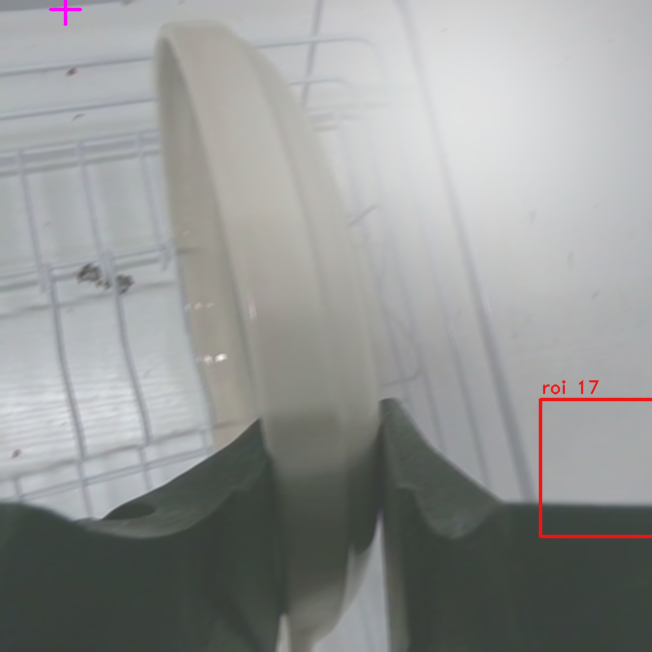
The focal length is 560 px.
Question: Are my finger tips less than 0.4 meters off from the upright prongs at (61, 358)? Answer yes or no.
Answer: Yes

